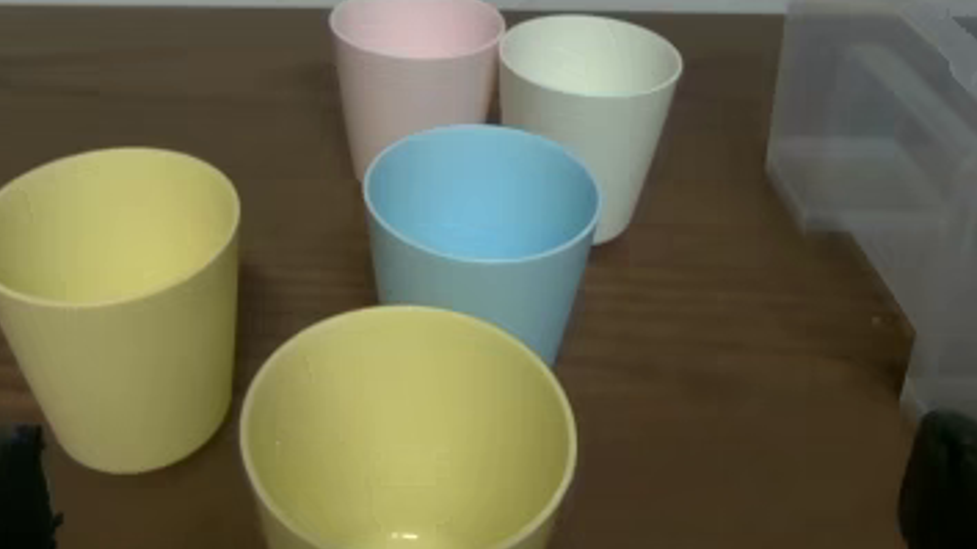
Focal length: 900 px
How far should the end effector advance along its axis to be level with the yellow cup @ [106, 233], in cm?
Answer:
18.0 cm.
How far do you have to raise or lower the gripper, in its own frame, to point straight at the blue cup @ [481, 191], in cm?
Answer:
8.3 cm down.
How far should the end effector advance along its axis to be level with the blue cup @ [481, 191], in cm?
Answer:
21.1 cm.
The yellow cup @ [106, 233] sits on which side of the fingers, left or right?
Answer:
Left.
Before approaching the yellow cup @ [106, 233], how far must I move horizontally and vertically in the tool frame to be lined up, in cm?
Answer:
11.6 cm to the left; 8.2 cm down.
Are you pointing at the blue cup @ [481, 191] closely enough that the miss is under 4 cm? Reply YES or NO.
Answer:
NO.
